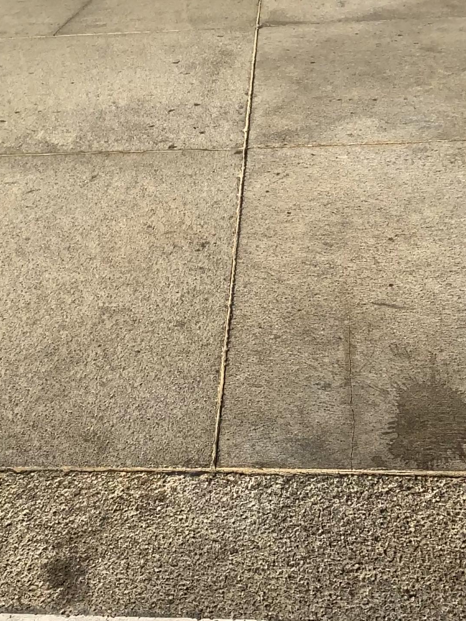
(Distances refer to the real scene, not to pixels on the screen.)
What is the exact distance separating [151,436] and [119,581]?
0.31 meters

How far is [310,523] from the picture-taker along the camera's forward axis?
3.76 feet

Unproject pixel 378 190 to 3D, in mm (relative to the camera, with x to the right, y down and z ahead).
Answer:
(432, -355, 2052)

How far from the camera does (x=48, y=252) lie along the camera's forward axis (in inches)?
73.9

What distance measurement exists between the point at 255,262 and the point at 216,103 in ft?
3.74

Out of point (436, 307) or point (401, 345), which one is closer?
point (401, 345)

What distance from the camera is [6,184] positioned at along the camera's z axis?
2.23 meters

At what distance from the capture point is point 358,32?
131 inches

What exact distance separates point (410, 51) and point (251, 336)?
2057 mm

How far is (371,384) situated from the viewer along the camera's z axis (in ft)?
4.58

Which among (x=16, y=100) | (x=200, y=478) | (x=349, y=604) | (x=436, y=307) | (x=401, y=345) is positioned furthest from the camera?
(x=16, y=100)

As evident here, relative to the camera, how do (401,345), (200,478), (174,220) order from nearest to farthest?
(200,478), (401,345), (174,220)

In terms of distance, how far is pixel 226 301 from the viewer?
65.2 inches

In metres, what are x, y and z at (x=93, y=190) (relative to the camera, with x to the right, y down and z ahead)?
(-0.44, -0.37, 2.15)

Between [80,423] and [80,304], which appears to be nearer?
[80,423]

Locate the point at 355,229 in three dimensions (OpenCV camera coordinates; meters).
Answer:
(0.34, -0.22, 1.89)

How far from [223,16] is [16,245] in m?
2.38

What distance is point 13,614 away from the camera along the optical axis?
1.04 meters

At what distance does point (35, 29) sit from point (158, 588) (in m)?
3.49

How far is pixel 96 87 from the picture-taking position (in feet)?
9.58

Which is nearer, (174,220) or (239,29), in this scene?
(174,220)

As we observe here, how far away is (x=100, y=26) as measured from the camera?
375cm

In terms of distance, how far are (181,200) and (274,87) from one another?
3.23 ft
